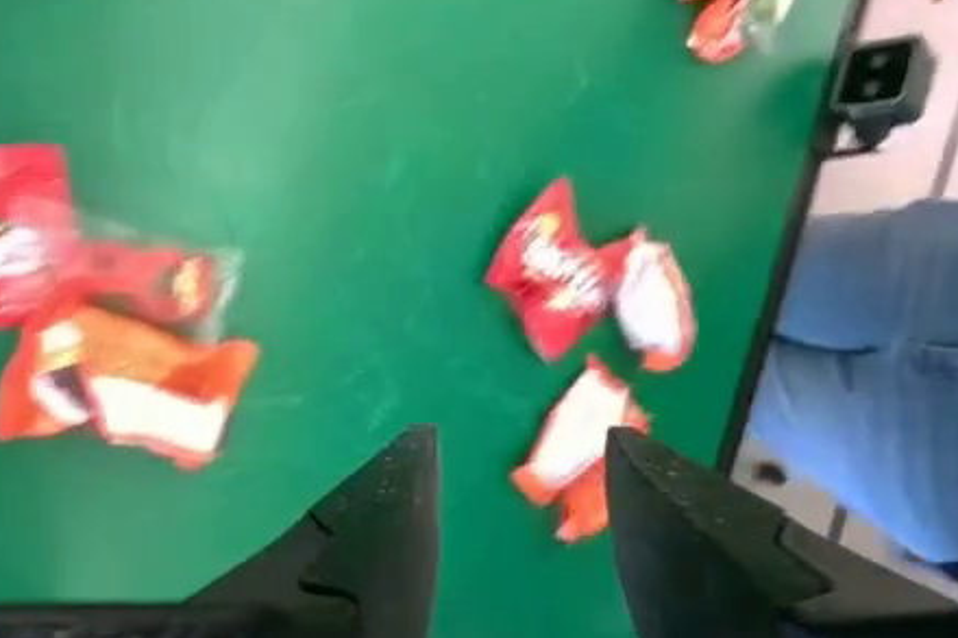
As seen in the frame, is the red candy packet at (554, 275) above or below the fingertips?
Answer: above
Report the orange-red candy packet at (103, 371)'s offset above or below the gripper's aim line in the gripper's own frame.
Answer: 3.4 centimeters down
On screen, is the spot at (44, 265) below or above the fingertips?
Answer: above
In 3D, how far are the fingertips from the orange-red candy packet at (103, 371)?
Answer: 17.4 centimeters
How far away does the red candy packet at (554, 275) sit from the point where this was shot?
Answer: 33.1 centimeters
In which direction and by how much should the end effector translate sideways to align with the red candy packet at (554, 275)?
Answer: 3.2 centimeters right
